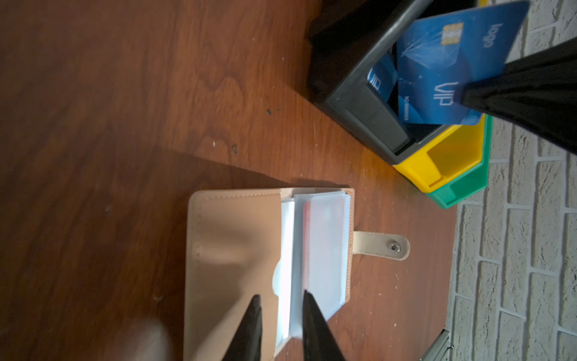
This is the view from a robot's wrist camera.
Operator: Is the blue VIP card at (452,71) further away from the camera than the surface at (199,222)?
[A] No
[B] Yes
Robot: B
